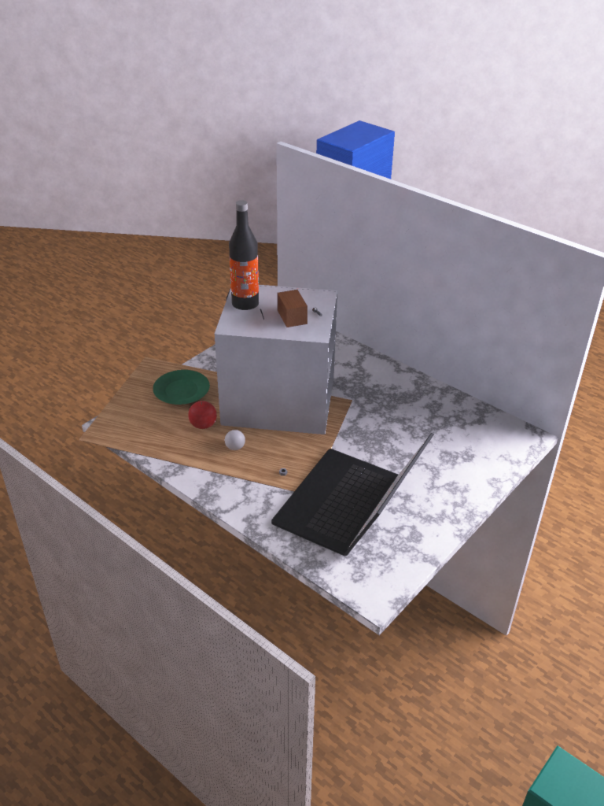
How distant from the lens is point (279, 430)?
2376 mm

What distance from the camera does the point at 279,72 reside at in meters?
4.542

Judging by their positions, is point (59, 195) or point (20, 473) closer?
point (20, 473)

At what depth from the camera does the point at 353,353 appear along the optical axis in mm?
2682

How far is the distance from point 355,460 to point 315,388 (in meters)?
0.224

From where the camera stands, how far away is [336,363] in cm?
263.7

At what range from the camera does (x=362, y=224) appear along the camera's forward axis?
247.3cm

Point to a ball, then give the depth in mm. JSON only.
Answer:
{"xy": [234, 440], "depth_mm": 2272}

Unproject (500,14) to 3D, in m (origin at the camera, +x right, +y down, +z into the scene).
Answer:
(1.017, -1.988, 4.235)

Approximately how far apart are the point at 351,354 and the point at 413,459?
0.733 meters

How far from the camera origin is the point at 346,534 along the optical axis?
6.747 feet

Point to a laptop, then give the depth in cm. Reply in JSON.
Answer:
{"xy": [340, 500], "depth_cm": 214.7}

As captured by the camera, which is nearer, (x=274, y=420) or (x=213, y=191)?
(x=274, y=420)

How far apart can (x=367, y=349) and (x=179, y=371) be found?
0.612 meters

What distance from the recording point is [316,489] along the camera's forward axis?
2176 millimetres

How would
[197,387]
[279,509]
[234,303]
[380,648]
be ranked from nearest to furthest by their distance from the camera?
[279,509], [234,303], [197,387], [380,648]

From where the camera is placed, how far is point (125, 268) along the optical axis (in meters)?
4.949

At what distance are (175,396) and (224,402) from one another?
0.221 meters

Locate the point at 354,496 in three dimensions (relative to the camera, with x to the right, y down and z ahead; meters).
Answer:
(0.137, 0.243, 2.158)
